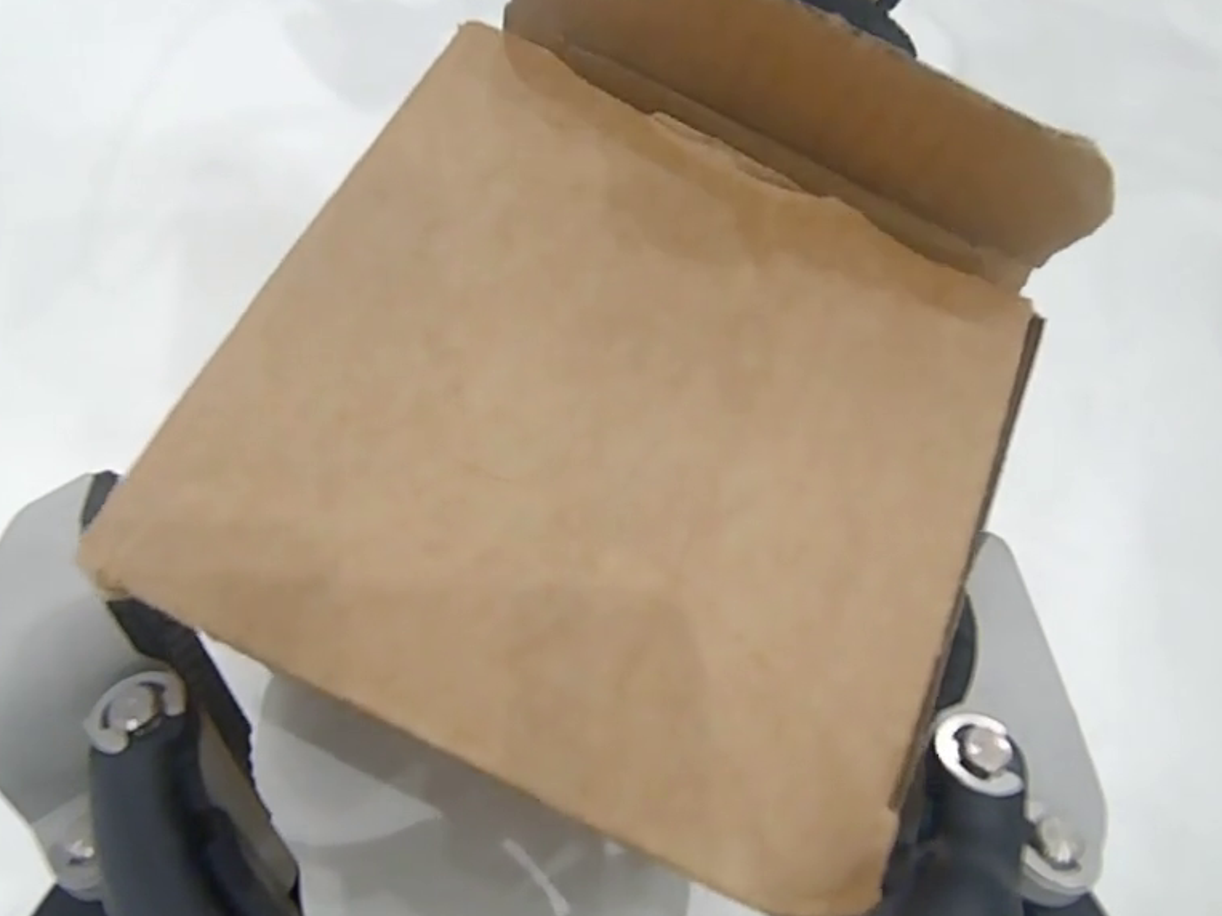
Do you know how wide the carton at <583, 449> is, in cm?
8.3 centimetres.
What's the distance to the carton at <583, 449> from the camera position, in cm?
8.1 centimetres.
